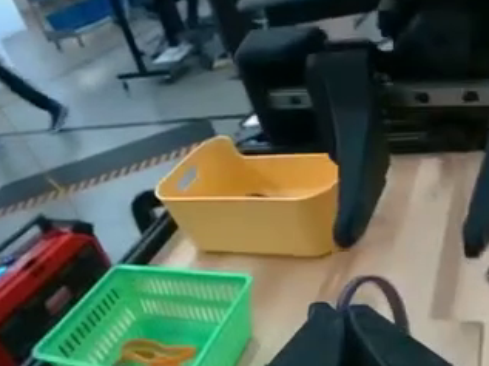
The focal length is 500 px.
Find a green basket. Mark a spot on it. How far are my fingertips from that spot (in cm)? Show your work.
Where the fingertips would meet: at (345, 325), depth: about 11.0 cm
Green basket: at (179, 308), depth: about 45.4 cm
Forward = object depth - fingertip depth = 45.4 - 11.0 = 34.4 cm
Right of the fingertips: about -11.9 cm
Down from the fingertips: about 4.5 cm
Straight-line distance = sqrt(forward^2 + right^2 + down^2) = sqrt(34.4^2 + (-11.9)^2 + 4.5^2) = 36.7 cm
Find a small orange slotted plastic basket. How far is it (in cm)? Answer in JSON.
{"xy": [252, 203], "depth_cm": 46.2}
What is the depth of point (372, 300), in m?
0.433
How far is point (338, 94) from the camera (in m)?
0.201
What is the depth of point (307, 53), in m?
0.218
